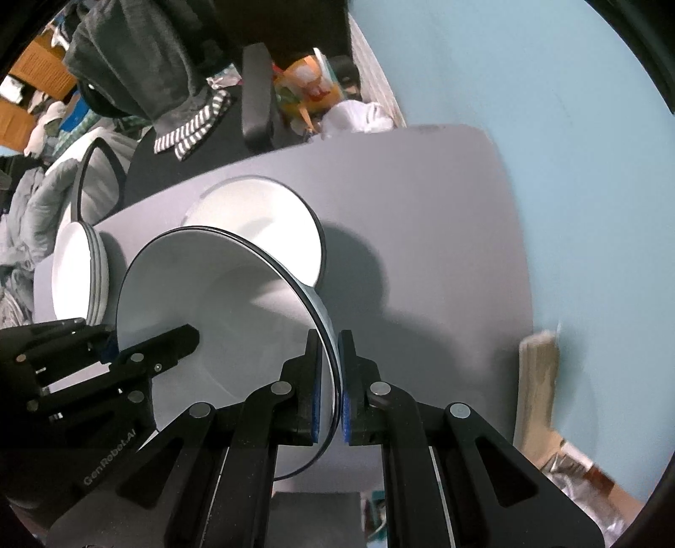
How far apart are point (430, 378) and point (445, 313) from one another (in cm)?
6.3

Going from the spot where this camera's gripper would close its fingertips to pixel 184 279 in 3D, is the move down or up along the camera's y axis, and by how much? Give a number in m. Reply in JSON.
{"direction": "up", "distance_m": 0.033}

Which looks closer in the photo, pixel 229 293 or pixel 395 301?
pixel 229 293

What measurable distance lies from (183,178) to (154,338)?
549mm

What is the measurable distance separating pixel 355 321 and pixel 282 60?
102.7 centimetres

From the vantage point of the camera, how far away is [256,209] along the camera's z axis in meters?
0.194

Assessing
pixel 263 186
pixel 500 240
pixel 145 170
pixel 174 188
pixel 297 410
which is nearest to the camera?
pixel 297 410

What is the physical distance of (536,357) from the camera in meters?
0.164

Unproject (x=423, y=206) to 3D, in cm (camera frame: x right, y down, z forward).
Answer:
(8.9, -6.3, 22.5)

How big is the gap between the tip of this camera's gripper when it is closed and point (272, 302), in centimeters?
3.9

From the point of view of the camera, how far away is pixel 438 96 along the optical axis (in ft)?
0.971

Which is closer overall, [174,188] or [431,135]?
[431,135]

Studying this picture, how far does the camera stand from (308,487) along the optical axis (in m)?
0.222

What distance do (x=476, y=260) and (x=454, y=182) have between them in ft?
0.258

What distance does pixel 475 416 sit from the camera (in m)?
0.061

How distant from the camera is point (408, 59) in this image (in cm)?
33.5

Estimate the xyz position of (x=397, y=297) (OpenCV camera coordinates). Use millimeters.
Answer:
(62, 21, 225)

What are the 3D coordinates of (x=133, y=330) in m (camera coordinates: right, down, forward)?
(-0.103, 0.030, 0.107)

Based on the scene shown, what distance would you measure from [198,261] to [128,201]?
0.667m

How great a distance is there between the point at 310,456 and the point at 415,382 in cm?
15.3

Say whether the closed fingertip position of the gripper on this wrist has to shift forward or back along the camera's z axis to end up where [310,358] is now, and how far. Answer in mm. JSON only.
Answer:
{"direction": "back", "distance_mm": 34}

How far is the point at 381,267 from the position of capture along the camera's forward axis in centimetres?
22.8

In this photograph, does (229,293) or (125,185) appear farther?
(125,185)

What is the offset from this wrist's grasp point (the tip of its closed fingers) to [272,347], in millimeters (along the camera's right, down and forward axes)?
(-32, 6, 13)

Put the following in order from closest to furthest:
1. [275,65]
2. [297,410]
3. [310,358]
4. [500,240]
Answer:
[297,410]
[310,358]
[500,240]
[275,65]

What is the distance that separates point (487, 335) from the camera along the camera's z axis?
0.210 meters

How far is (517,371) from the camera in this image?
0.201 m
